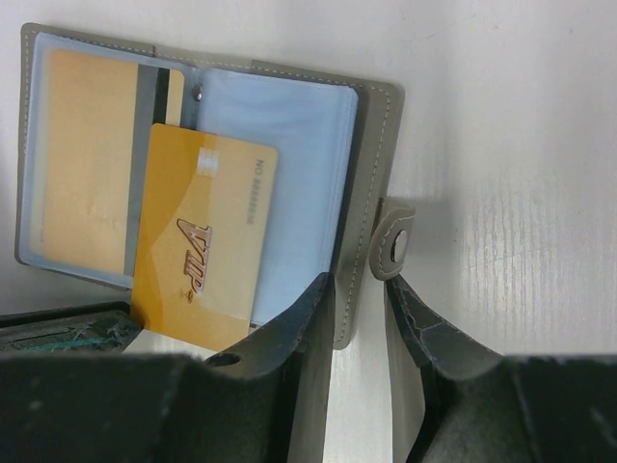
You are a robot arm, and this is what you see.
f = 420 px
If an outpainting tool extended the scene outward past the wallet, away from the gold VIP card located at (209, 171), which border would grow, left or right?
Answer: right
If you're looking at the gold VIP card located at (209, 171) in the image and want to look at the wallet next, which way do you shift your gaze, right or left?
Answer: right
